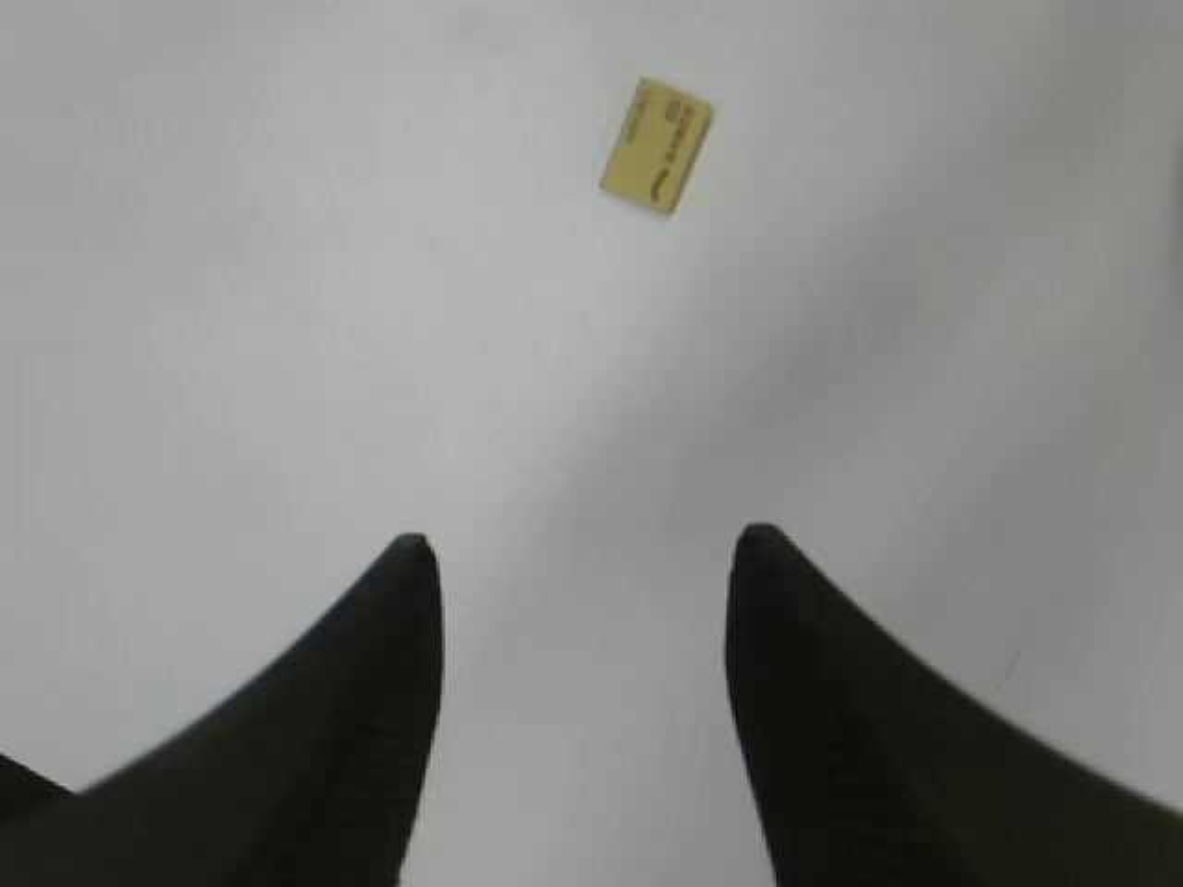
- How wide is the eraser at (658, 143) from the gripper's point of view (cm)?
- Maybe 2.2 cm.
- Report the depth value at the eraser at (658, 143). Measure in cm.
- The eraser at (658, 143) sits about 24.6 cm away.
